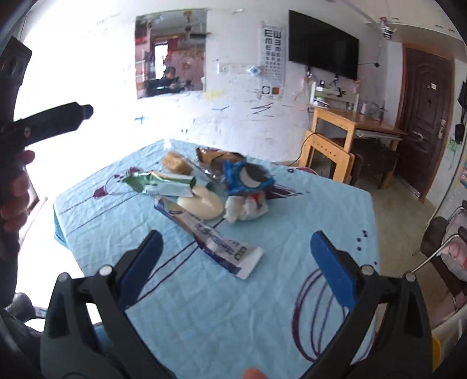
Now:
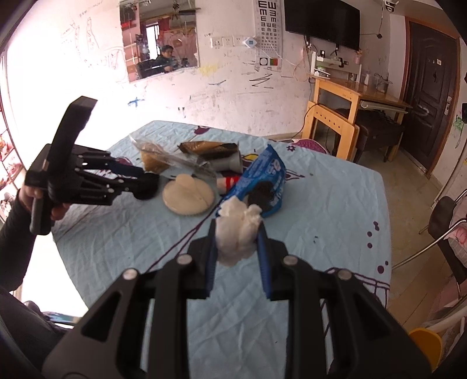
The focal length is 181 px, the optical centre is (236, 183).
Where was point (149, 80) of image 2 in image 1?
[156, 99]
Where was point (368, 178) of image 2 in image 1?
[358, 196]
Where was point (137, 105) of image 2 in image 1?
[143, 122]
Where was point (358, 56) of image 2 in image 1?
[356, 86]
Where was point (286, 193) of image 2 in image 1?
[286, 207]
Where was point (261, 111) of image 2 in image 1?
[260, 139]
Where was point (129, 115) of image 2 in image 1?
[135, 131]
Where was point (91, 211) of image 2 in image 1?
[107, 210]
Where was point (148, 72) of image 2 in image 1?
[156, 91]
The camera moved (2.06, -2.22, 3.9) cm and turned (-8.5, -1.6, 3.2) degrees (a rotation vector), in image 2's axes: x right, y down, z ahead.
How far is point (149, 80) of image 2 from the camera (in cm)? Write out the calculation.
Same point in image 1: (156, 99)
Lens distortion: too large to triangulate
Estimated depth ~ 112.6 cm
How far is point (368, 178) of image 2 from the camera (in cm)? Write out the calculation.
Same point in image 1: (358, 196)
Lens distortion: too large to triangulate
Estimated depth ~ 24.6 cm
